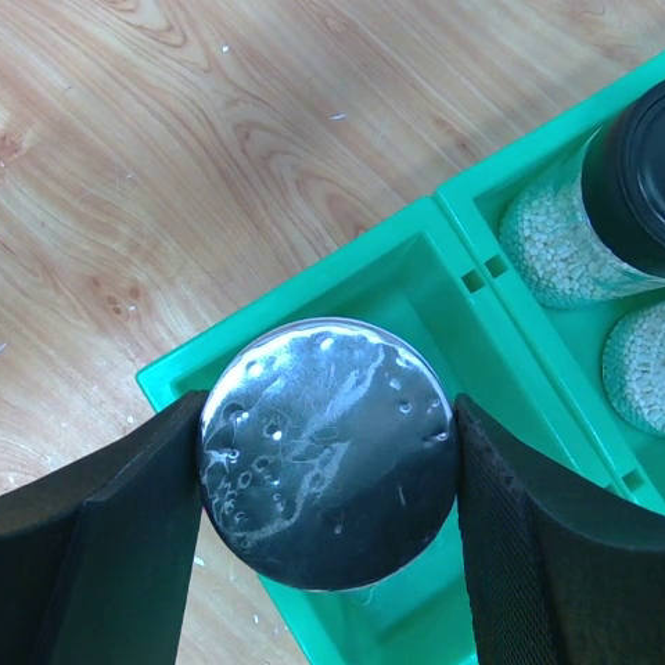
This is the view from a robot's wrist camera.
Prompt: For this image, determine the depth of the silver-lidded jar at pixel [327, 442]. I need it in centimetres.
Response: That's 12.2 centimetres.

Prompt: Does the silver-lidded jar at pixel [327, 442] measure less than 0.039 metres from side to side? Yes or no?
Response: no

